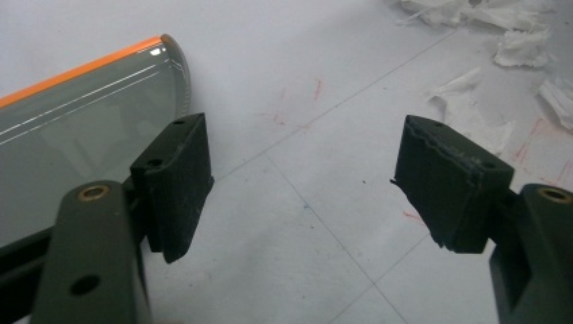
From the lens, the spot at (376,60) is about 21.0 centimeters away.
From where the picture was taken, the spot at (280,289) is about 13.7 centimeters away.
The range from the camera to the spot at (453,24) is 22.4 centimeters.
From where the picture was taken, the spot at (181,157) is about 8.2 centimeters away.
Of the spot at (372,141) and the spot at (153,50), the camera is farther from the spot at (153,50).
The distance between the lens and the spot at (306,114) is 18.8 centimeters.
